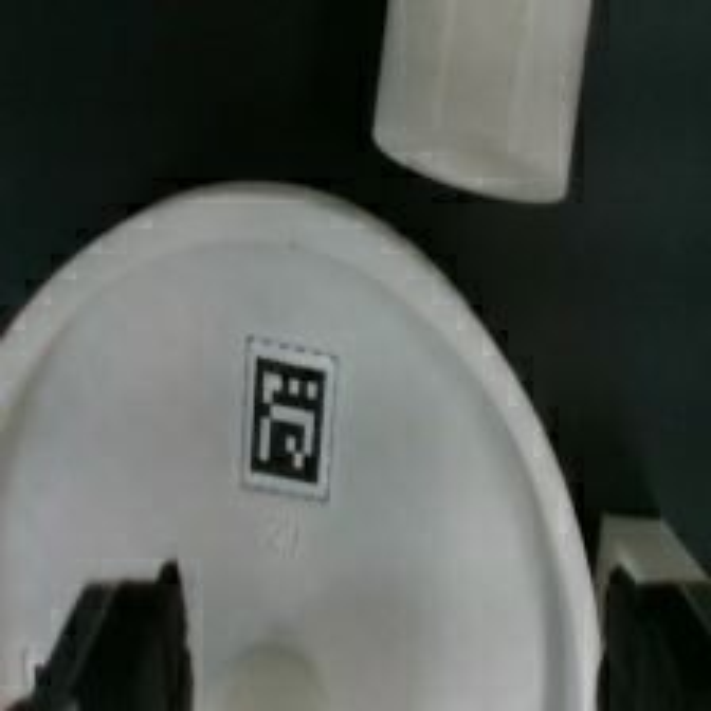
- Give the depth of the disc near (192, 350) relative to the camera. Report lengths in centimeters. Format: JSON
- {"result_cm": 13.9}
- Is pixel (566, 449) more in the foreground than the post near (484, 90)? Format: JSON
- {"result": false}
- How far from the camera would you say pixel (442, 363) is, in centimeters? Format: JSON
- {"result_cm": 14.1}
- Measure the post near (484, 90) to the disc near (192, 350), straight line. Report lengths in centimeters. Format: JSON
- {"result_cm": 8.6}
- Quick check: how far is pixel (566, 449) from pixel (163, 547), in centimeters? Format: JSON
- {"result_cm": 12.2}
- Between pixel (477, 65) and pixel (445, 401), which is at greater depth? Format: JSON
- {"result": "pixel (445, 401)"}
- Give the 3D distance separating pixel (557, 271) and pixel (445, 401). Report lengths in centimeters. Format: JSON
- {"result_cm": 3.8}
